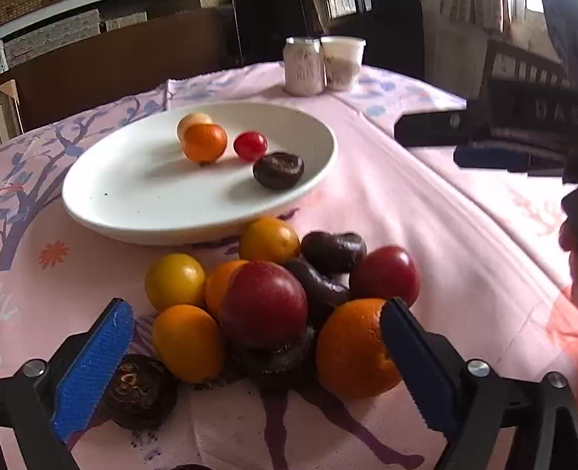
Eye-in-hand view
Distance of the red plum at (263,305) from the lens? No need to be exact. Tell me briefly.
It's about 12 cm away.

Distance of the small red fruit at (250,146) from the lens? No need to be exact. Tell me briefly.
It's about 29 cm away.

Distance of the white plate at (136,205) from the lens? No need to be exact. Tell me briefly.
It's about 25 cm away.

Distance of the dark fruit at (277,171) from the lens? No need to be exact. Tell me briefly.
It's about 25 cm away.

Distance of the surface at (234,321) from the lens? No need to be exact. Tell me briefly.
It's about 13 cm away.

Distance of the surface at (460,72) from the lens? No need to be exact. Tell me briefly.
It's about 127 cm away.

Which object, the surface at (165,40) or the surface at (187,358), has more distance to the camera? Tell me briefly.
The surface at (165,40) lies farther out.

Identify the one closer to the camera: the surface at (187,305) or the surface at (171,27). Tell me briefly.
The surface at (187,305) is closest.

